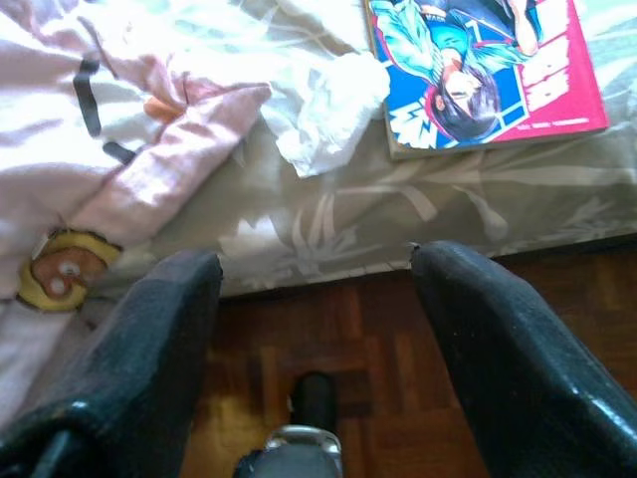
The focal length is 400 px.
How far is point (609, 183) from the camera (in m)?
0.302
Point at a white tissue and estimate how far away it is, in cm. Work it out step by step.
Position in the image: (350, 89)
Opposite edges: (297, 174), (372, 57)
Size in the image = sqrt((372 - 297)**2 + (174 - 57)**2) = 139 px
Actual size ~ 9.2 cm
Distance from the camera = focal length * actual size / size in the image = 400 * 9.2 / 139 = 26.5 cm
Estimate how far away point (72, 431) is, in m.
0.051
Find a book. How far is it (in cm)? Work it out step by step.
Position in the image: (490, 74)
Opposite edges: (391, 78), (587, 52)
Size in the image = sqrt((587 - 391)**2 + (78 - 52)**2) = 198 px
Actual size ~ 12.9 cm
Distance from the camera = focal length * actual size / size in the image = 400 * 12.9 / 198 = 26.1 cm
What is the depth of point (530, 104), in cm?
25.7
